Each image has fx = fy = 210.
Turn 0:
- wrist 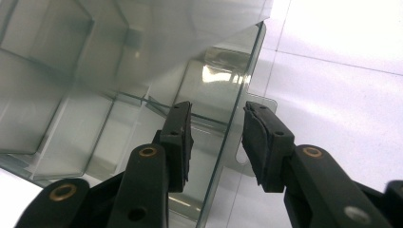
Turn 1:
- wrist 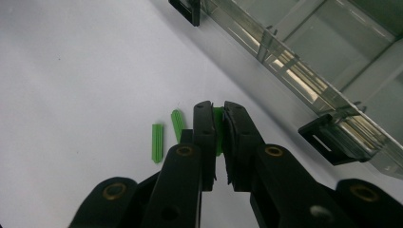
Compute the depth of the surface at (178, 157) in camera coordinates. 0.067 meters
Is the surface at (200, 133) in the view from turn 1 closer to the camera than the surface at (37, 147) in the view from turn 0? yes
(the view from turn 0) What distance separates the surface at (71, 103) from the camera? 0.125 meters
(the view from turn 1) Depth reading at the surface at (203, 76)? 0.138 meters
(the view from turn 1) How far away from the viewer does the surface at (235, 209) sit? 0.128 meters
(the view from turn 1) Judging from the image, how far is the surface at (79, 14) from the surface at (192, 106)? 0.114 meters
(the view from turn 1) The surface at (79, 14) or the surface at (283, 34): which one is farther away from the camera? the surface at (79, 14)
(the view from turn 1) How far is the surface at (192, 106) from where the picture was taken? 0.137 meters
